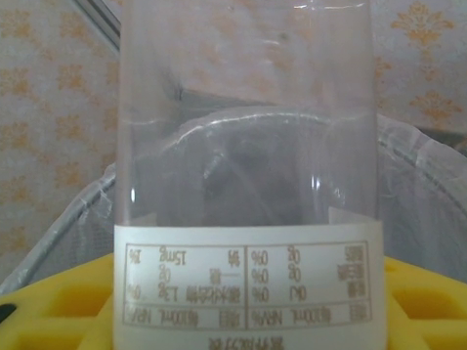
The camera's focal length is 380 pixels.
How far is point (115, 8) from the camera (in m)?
0.69
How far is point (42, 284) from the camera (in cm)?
7.0
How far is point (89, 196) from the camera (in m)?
0.23
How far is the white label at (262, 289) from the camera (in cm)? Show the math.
Physical span ≈ 3.9 cm
Endpoints: (115, 289), (384, 289)
Span in pixels = 384 − 115 = 269 px
Depth = focal length × physical span ÷ span in pixels = 380 × 3.9 ÷ 269 = 5.5 cm
